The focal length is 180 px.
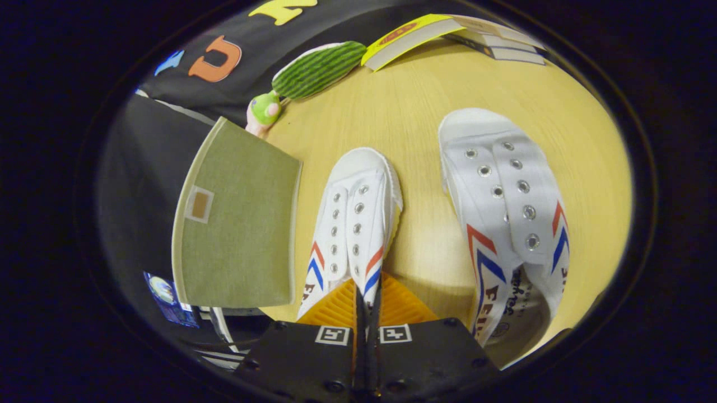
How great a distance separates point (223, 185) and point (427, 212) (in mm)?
232

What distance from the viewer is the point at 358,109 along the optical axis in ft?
0.914

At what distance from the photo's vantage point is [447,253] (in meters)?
0.136

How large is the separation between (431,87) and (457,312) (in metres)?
0.330

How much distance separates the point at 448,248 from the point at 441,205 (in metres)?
0.045

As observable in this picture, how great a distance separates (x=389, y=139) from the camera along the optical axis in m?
0.215

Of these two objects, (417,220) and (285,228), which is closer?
(417,220)

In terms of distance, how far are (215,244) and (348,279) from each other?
159 millimetres

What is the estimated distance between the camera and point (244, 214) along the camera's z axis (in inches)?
7.60

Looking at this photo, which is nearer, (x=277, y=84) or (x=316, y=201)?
(x=316, y=201)

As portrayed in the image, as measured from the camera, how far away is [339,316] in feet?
0.274

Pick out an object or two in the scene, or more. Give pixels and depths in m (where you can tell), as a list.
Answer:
- watermelon-striped toy (317, 70)
- wooden table (414, 111): 0.210 m
- olive fabric storage box (238, 224): 0.183 m

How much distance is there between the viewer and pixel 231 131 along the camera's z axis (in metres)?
0.176

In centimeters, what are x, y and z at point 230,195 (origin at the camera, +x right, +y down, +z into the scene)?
(-16.4, -1.1, 17.8)

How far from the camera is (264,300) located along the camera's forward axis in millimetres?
180

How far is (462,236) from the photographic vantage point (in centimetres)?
13.4

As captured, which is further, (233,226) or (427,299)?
(233,226)

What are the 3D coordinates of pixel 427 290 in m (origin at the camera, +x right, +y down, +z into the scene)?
(0.055, 0.087, 0.132)
